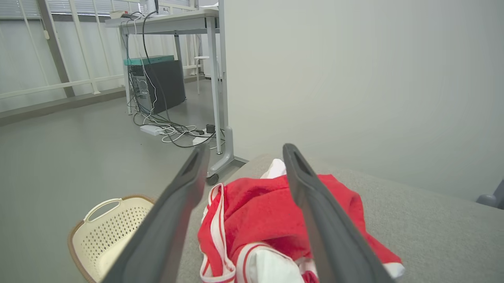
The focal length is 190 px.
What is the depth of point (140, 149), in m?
1.310
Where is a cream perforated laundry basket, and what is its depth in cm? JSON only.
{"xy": [106, 232], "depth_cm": 63.6}
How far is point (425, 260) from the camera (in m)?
0.238
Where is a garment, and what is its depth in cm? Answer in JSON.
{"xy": [260, 208], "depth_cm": 22.6}
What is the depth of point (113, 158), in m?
1.215
